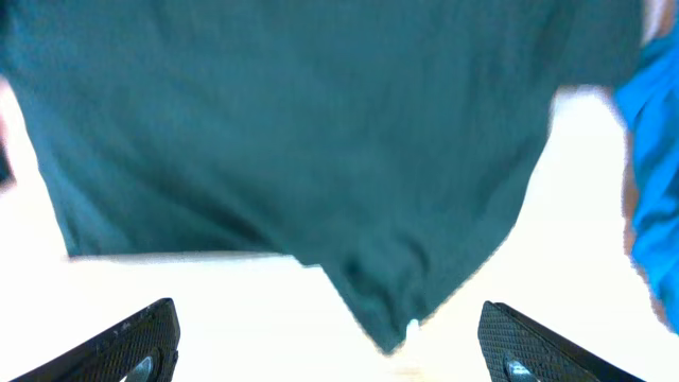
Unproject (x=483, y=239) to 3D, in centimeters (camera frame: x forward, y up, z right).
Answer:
(30.5, -4.4, 13.1)

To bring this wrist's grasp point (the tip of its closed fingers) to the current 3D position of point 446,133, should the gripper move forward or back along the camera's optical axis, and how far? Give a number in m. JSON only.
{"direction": "forward", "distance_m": 0.198}

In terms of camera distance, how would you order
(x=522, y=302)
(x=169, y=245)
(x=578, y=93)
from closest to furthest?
(x=578, y=93)
(x=522, y=302)
(x=169, y=245)

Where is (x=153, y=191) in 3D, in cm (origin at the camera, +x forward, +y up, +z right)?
(38.4, -0.2, -20.5)

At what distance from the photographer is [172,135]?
1.183ft

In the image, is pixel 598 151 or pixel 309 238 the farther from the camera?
pixel 309 238

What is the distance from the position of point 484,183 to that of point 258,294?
260 millimetres

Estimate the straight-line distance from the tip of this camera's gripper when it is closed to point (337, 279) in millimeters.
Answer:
260

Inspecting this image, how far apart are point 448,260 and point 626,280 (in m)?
0.14

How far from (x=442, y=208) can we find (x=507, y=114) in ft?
0.31

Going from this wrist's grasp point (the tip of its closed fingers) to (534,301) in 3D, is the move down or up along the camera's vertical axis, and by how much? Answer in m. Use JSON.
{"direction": "down", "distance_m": 0.066}

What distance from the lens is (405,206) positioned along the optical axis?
12.43 inches

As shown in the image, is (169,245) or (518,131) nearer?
(518,131)

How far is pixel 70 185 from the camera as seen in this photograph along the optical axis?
1.348 feet

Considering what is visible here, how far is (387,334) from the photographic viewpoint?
339 millimetres

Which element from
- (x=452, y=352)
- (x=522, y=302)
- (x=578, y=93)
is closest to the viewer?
(x=578, y=93)

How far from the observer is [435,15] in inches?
10.78

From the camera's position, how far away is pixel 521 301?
310 mm

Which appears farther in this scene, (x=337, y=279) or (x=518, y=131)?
(x=337, y=279)

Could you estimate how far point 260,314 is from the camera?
15.18 inches

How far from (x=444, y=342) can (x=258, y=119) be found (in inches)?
11.18

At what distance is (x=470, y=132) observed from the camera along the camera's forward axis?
0.29 m

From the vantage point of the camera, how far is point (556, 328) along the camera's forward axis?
0.31 meters

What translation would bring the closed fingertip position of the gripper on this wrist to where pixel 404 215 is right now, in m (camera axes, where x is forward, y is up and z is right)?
(0.223, 0.011, 0.064)

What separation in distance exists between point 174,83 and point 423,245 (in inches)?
11.54

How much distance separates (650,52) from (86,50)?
506 mm

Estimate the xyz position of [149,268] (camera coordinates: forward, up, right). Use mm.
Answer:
(411, -95, -225)
